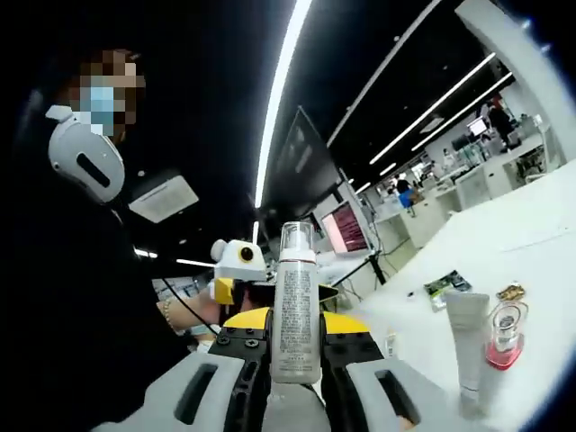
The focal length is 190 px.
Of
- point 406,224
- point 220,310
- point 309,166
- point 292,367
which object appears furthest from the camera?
point 406,224

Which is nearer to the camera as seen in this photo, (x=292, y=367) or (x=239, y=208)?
(x=292, y=367)

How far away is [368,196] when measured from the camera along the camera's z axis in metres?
5.72

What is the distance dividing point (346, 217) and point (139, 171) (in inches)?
89.94

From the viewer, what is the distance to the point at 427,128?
4.41 m

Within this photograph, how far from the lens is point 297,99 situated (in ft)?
7.72

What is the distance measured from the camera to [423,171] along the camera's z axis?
4.72 meters

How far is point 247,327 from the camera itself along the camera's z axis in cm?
7.9

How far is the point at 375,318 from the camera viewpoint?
487 millimetres

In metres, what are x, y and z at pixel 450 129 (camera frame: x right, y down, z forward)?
(4.619, -2.918, 3.895)

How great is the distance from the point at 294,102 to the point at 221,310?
9.430ft

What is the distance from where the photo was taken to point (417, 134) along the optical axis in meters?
4.74

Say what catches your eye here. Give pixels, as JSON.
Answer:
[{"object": "clear cap", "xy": [297, 238]}]

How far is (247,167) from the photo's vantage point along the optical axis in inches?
135.22

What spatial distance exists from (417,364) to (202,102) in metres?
2.55

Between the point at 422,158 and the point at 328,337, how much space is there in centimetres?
639.6

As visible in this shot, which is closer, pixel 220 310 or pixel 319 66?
pixel 220 310

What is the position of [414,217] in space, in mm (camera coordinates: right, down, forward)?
(1817, -108, 2626)
